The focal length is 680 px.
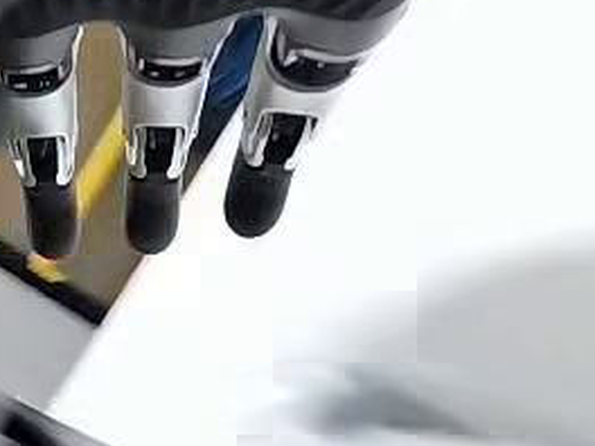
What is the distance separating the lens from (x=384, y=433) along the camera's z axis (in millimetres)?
116

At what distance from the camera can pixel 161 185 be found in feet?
0.477

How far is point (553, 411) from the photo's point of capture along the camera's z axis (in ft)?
0.416

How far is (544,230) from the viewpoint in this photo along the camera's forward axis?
15.4cm

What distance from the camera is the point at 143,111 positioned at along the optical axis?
5.06 inches

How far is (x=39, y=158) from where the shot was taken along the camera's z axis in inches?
5.17
